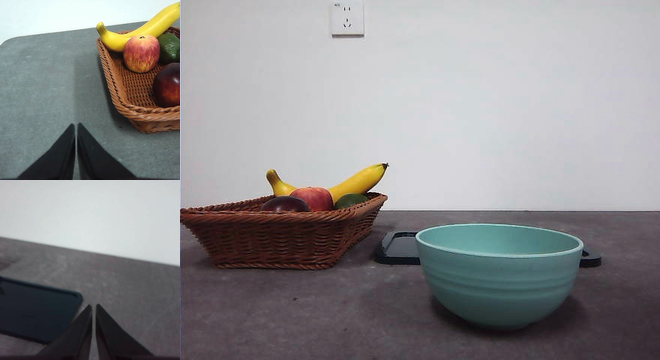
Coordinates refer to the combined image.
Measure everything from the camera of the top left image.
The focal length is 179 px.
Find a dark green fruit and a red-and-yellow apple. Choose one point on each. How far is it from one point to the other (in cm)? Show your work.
Dark green fruit: at (170, 47), depth ≈ 35.1 cm
Red-and-yellow apple: at (141, 53), depth ≈ 33.3 cm
Difference across the image ≈ 6.5 cm
Depth difference = 35.1 − 33.3 = 1.8 cm
Distance = √(difference across the image² + depth difference²) = √(6.5² + 1.8²) = 6.7 cm
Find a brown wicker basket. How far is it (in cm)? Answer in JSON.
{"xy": [132, 109], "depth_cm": 20.7}
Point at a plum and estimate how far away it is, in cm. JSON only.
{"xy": [176, 85], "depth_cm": 24.6}
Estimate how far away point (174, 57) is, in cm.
35.2
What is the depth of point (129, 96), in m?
0.310
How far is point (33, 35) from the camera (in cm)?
71.0
